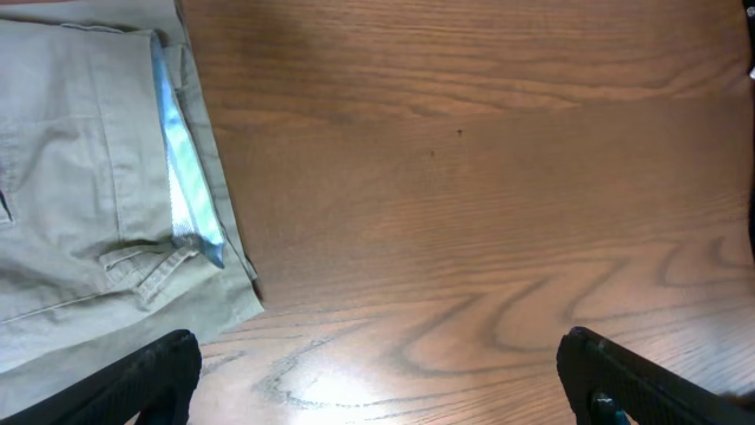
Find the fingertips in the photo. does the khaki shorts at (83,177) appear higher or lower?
higher
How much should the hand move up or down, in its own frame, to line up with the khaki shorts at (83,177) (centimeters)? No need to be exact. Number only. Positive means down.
2
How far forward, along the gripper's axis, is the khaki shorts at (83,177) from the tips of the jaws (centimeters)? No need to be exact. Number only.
18
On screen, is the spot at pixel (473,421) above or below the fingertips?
below
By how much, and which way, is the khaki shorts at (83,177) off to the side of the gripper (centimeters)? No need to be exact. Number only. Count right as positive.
-21
